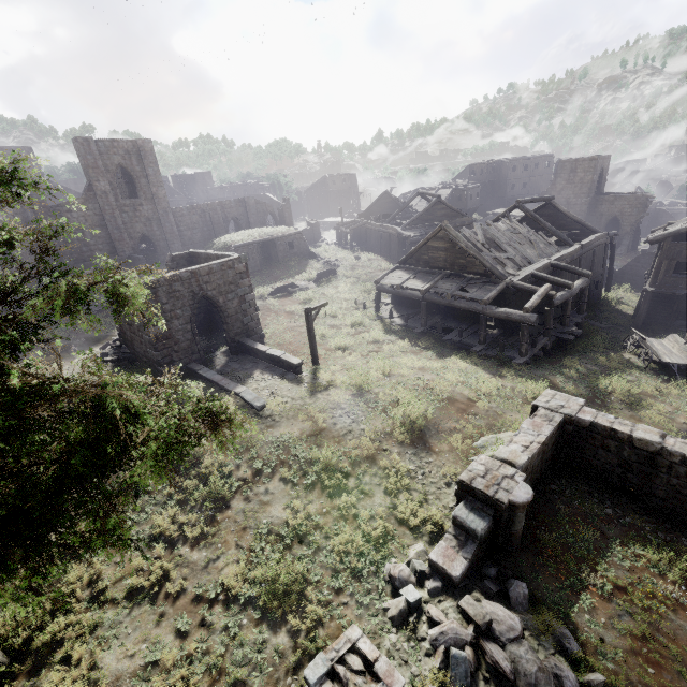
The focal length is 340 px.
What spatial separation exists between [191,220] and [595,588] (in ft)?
132

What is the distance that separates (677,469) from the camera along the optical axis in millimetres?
9734

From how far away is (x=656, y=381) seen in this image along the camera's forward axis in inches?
677

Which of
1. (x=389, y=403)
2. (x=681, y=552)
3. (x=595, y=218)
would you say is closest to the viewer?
(x=681, y=552)

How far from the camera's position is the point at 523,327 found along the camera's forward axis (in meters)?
18.0

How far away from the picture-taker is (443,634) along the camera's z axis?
23.5 ft

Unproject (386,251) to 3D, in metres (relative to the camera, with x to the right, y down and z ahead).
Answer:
(5.02, -10.60, 39.69)

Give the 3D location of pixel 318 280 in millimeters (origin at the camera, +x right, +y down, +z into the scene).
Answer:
(-2380, -5924, 32406)

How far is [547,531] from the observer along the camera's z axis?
9875 millimetres

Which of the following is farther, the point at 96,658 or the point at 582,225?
the point at 582,225

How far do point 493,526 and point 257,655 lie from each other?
614cm

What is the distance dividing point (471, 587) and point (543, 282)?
783 inches

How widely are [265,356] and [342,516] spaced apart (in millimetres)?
10121

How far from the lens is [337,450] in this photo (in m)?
12.6

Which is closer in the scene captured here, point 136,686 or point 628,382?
point 136,686

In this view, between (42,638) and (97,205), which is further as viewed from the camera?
(97,205)

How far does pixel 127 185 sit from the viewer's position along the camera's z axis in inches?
1401

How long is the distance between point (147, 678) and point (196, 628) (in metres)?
1.09

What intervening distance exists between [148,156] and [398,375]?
31795 millimetres

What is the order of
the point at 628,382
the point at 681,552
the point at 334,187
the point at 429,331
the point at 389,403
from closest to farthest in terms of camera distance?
the point at 681,552, the point at 389,403, the point at 628,382, the point at 429,331, the point at 334,187

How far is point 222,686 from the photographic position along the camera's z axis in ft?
22.0

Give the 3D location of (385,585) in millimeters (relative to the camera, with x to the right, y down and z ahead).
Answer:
(1041, 5940, 8430)

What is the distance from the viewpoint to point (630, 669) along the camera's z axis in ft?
23.0
